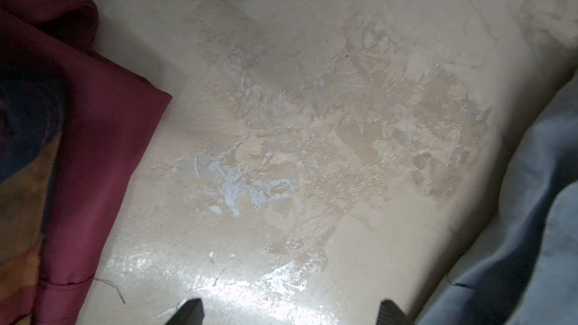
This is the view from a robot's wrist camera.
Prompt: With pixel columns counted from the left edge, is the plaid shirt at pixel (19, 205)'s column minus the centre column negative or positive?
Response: negative

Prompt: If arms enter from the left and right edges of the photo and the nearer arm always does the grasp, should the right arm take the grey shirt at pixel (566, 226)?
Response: yes

